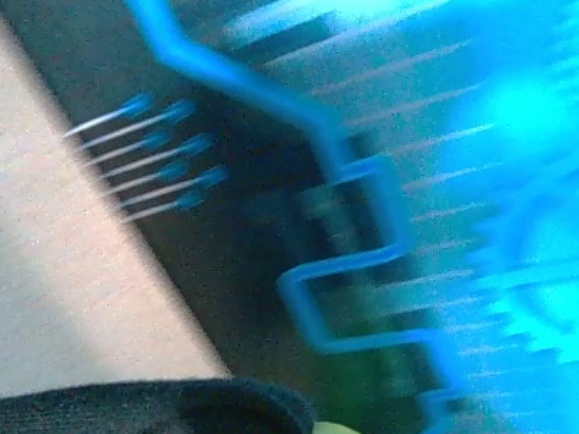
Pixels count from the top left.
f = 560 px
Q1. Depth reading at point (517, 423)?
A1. Roughly 0.670 m.

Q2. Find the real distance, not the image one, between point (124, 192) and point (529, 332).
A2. Roughly 0.461 m.

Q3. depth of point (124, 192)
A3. Roughly 0.613 m.

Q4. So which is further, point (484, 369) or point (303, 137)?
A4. Point (484, 369).

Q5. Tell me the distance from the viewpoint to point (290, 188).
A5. Roughly 0.564 m.

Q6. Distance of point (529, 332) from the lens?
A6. Roughly 0.592 m.

